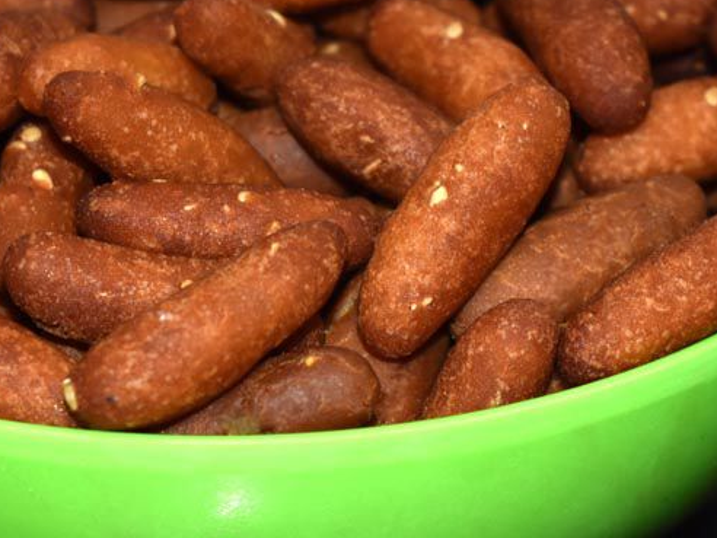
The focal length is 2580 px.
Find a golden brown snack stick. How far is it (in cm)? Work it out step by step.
Pixel: (217, 217)
Opposite edges: (77, 215), (379, 223)
Span in the image = √((379 - 77)² + (223 - 215)²) = 302 px
True span ≈ 3.8 cm
Distance from the camera = focal length × true span / span in the image = 2580 × 3.8 / 302 = 32.5 cm
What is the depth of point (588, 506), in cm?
31.1
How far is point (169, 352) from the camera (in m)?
0.30
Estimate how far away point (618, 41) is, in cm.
34.6
